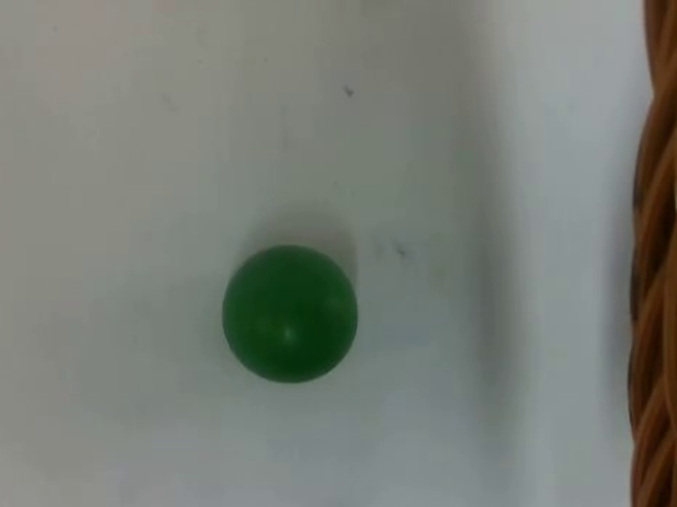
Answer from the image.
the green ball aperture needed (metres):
0.04
